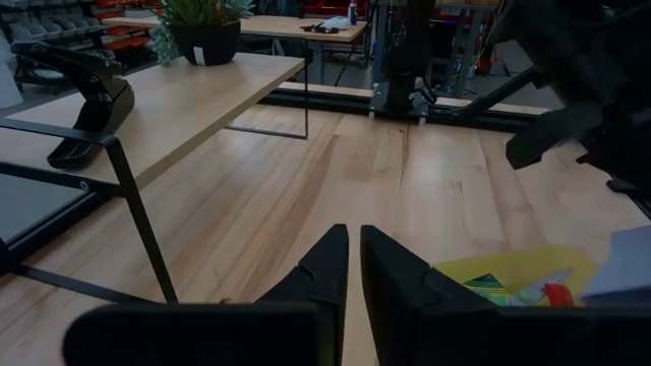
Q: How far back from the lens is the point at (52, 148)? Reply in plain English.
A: The z-distance from the camera to the point at (52, 148) is 270 mm.
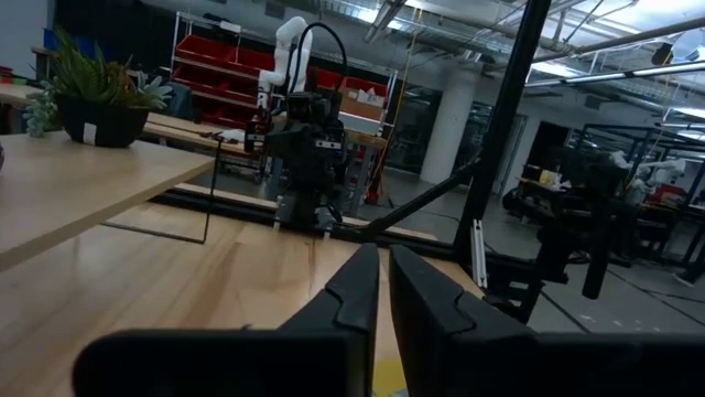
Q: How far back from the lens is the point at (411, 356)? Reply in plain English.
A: The z-distance from the camera to the point at (411, 356) is 82 mm.
